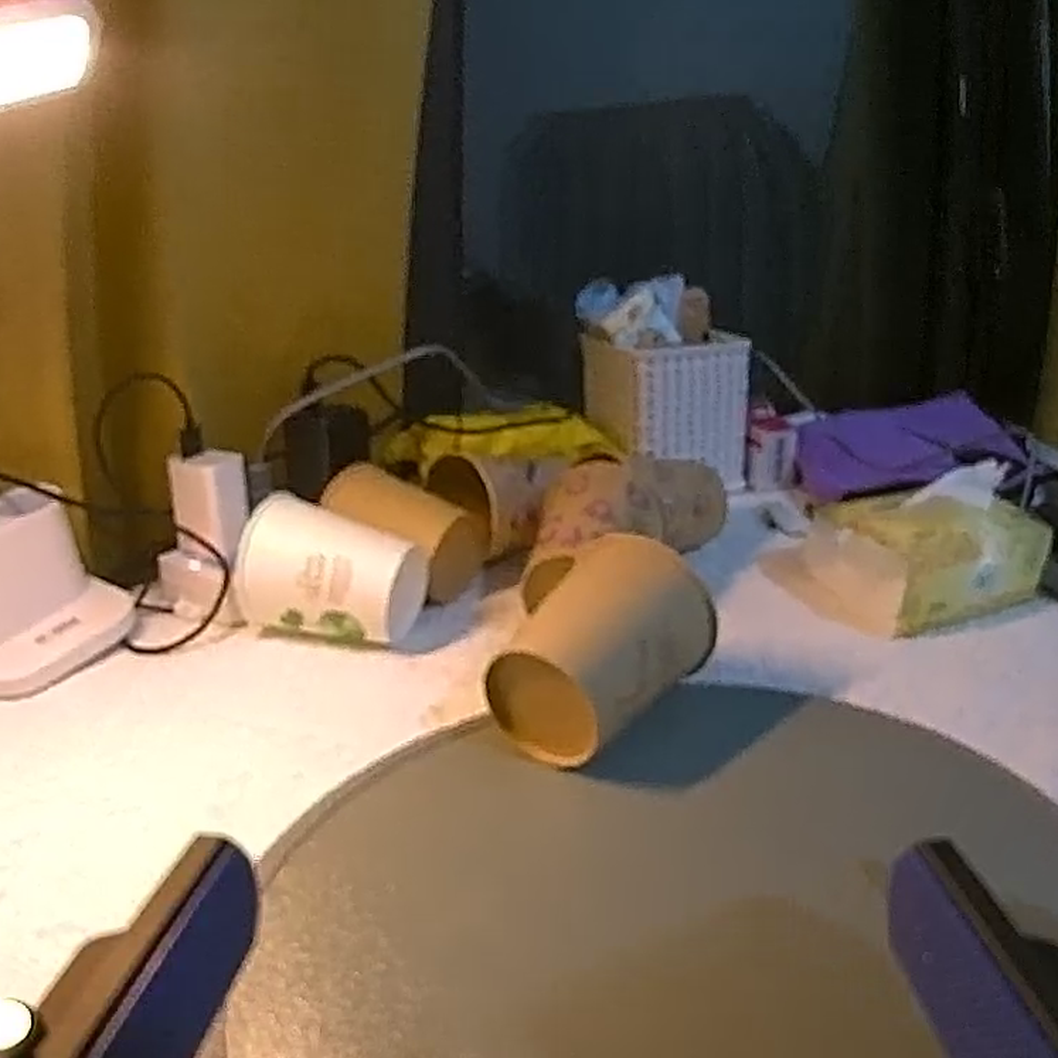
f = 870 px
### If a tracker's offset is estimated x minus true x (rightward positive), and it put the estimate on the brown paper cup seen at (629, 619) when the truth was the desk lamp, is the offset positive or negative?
Positive.

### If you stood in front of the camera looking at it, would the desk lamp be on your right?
Yes.

